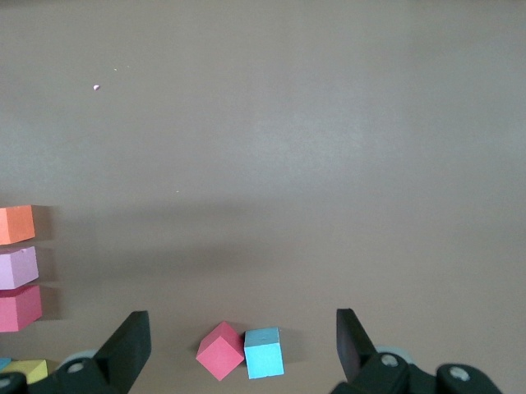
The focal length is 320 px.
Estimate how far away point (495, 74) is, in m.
0.566
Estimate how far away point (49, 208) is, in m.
0.570
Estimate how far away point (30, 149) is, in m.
0.561
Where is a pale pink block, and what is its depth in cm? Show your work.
Position in the image: (19, 270)
Edges: (17, 248), (19, 286)
Size in the image = sqrt((19 - 17)^2 + (286 - 248)^2) = 38 px
Physical size ≈ 6.5 cm
Distance from the camera = focal length * physical size / size in the image = 320 * 6.5 / 38 = 54.7 cm
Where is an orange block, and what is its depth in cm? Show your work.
Position in the image: (17, 226)
Edges: (14, 207), (17, 241)
Size in the image = sqrt((17 - 14)^2 + (241 - 207)^2) = 34 px
Physical size ≈ 5.8 cm
Distance from the camera = focal length * physical size / size in the image = 320 * 5.8 / 34 = 54.6 cm
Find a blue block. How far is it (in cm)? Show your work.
Position in the image: (264, 356)
Edges: (245, 355), (281, 350)
Size in the image = sqrt((281 - 245)^2 + (355 - 350)^2) = 36 px
Physical size ≈ 6.4 cm
Distance from the camera = focal length * physical size / size in the image = 320 * 6.4 / 36 = 56.9 cm
